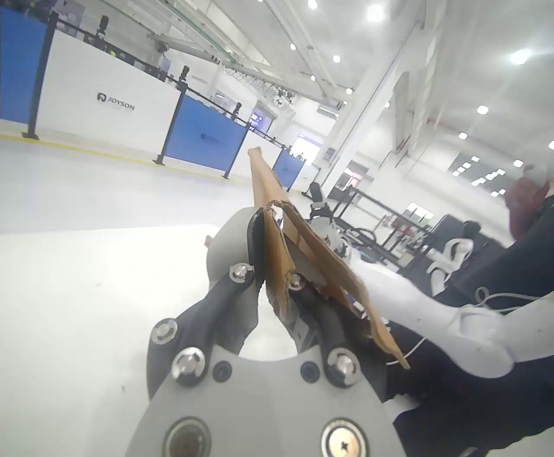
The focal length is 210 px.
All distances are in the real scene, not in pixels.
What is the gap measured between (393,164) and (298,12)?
16.225 feet

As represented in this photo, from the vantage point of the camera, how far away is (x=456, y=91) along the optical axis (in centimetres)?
476.9

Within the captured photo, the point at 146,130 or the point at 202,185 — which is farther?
the point at 202,185

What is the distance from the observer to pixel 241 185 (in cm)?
440.7

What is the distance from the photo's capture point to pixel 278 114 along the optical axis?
664.5cm

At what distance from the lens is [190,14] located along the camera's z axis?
4477 millimetres

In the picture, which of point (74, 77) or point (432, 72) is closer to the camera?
point (74, 77)

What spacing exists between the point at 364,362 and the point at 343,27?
6.431 metres

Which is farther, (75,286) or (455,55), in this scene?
(455,55)

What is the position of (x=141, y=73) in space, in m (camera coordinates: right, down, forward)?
(-1.514, -1.842, 2.333)

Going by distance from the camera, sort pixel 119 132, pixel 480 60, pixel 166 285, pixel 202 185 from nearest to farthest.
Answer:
pixel 166 285 → pixel 119 132 → pixel 202 185 → pixel 480 60

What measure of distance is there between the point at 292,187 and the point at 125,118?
436.6cm

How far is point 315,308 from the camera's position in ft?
0.281

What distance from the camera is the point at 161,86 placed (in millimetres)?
2552

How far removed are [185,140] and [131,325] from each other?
3385 mm

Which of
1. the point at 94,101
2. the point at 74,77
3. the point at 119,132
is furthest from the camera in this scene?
the point at 119,132

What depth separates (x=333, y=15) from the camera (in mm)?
4135

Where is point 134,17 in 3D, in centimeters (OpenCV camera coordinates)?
(-282.3, -441.3, 389.6)

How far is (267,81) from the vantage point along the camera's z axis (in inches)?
244.70

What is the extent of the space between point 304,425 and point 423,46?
21.950 ft

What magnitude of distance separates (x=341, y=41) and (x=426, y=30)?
182.4 centimetres

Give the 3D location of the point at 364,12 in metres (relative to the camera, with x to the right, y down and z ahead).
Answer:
(1.927, -4.359, 3.817)

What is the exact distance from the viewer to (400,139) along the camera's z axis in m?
6.678
